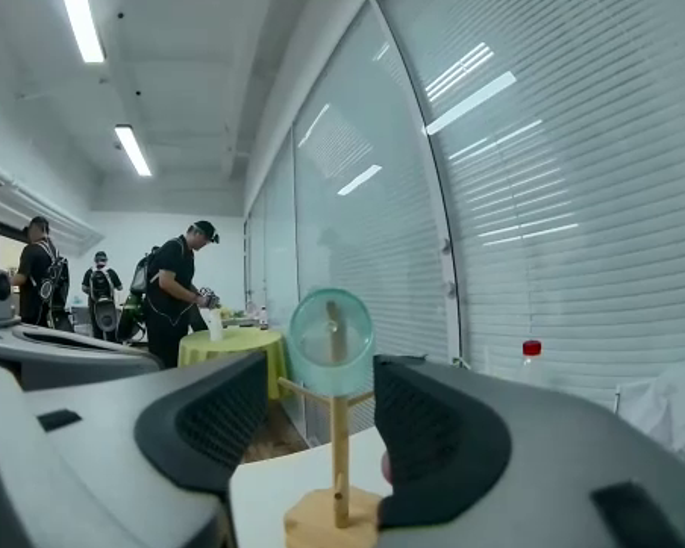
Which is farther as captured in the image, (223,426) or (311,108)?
(311,108)

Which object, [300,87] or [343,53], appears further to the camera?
[300,87]

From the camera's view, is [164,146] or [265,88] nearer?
[265,88]

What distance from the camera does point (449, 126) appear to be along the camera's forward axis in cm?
51.0

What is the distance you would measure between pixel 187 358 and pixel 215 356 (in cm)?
25.1

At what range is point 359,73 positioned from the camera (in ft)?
2.58

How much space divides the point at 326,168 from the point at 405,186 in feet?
1.96

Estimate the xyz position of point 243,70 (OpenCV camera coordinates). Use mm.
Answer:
(-1017, -2127, 1700)

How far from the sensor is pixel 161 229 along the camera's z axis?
3427mm

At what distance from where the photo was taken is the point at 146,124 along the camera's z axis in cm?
215.2

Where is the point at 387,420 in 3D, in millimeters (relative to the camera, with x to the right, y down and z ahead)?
(21, 67, 98)

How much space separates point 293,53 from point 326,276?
203.6 cm

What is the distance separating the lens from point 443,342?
0.58 m

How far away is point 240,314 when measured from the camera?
8.185 feet

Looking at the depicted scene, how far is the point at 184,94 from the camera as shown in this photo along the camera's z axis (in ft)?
6.22

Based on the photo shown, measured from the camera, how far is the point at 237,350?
1376 mm

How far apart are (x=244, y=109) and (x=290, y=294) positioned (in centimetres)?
262.5
